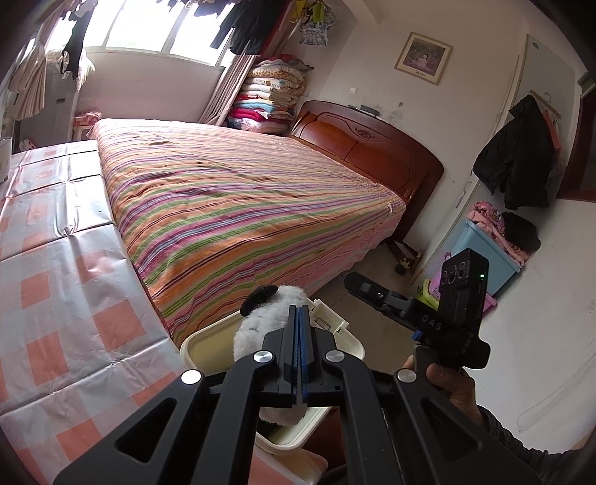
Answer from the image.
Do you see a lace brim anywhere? no
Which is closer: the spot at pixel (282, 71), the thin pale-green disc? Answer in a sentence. I don't see the thin pale-green disc anywhere in the frame.
What's the depth to the spot at pixel (161, 168)? Answer in a sentence. Looking through the camera, the spot at pixel (161, 168) is about 541 mm away.
Taking the white plush panda seen at (261, 321) as the reference, how far behind it is the spot at pixel (418, 238) in depth? Answer in a sentence. The spot at pixel (418, 238) is farther from the camera than the white plush panda seen at (261, 321) by 1873 mm.
Estimate depth: the spot at pixel (130, 251). Answer in a sentence. Along the camera's viewing axis, the spot at pixel (130, 251) is 336 mm out.
Relative to the camera, is the spot at pixel (124, 329) nearer than the cream bin seen at (352, 345)? yes
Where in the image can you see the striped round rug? I don't see the striped round rug anywhere in the frame.
